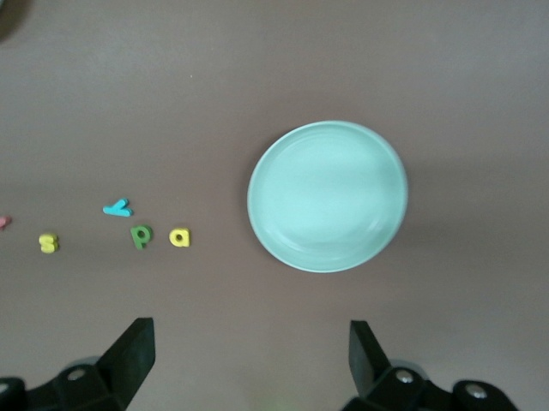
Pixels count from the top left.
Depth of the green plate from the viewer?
0.438 m
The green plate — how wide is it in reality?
0.202 m
